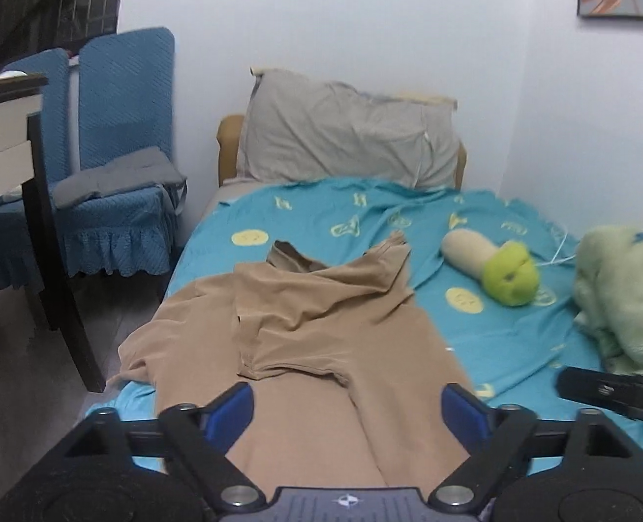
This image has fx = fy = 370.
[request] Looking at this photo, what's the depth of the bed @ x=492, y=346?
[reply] Its depth is about 0.47 metres.
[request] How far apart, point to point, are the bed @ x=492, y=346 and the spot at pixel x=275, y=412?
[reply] About 0.32 metres apart.
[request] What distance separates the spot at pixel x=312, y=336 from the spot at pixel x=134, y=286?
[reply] 1.13 metres or so.
